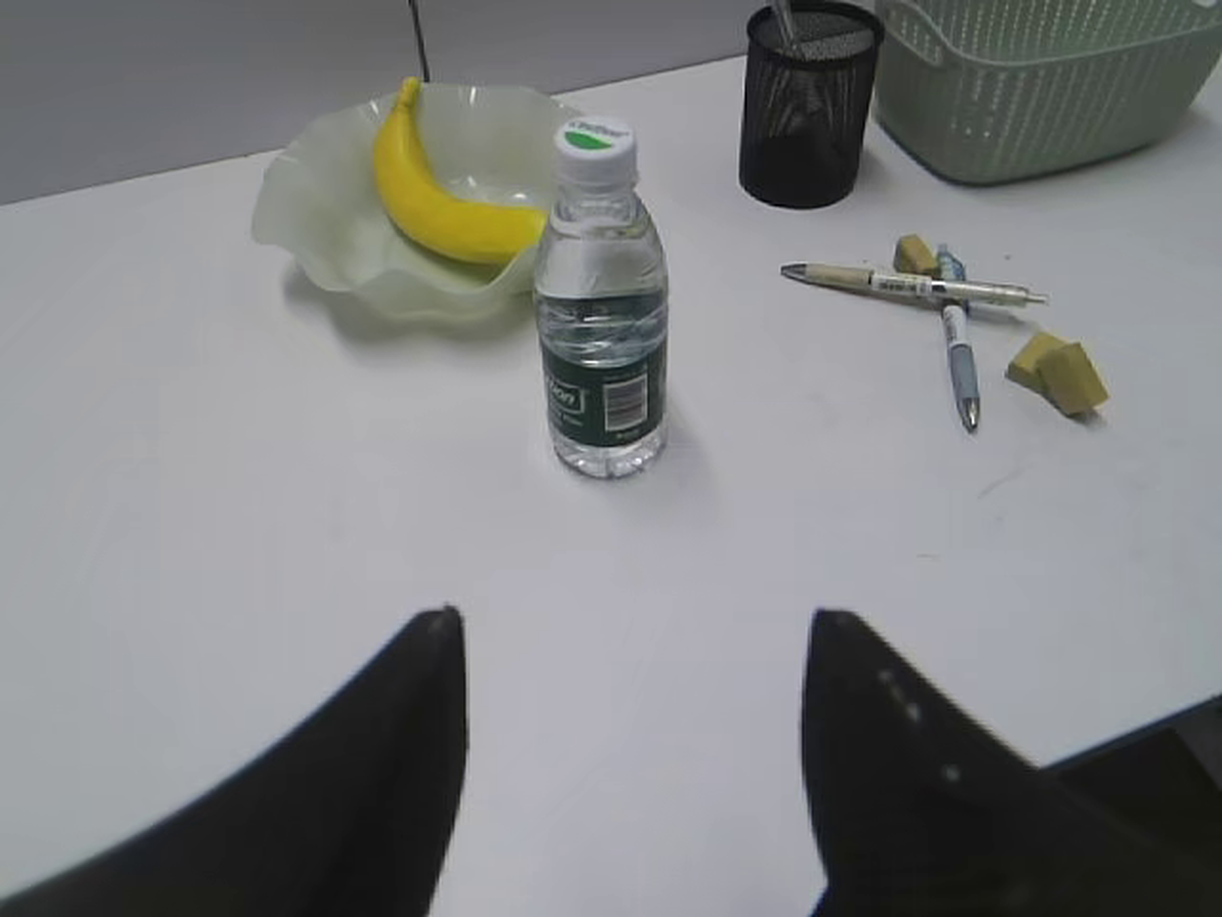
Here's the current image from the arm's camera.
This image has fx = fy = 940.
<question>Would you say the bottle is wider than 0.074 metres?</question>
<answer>no</answer>
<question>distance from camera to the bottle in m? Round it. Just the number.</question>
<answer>0.38</answer>
